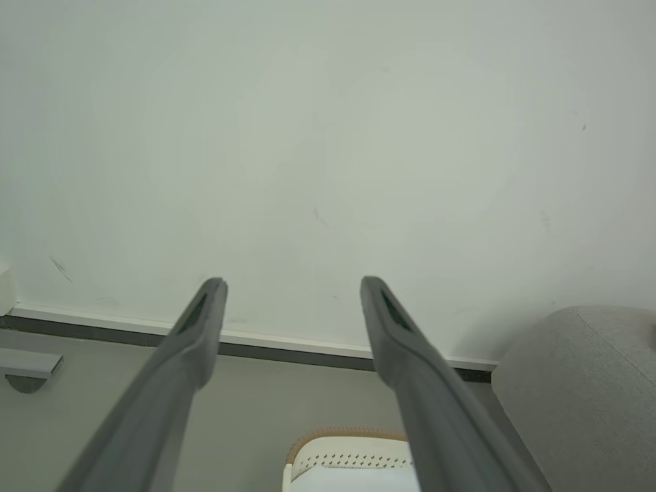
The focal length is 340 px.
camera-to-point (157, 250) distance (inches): 23.1
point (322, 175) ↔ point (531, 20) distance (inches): 14.6
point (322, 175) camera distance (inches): 22.5
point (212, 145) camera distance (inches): 20.6
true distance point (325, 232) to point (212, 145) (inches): 9.7
